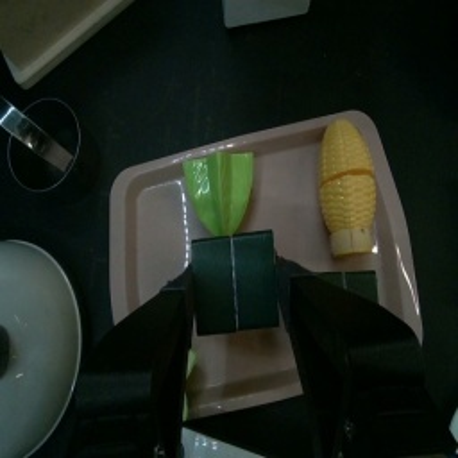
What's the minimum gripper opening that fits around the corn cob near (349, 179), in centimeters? 4.1cm
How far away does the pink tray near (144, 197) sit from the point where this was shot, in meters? 0.246m
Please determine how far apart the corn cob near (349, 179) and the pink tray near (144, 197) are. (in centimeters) 16.9cm
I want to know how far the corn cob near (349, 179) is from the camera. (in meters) 0.210m
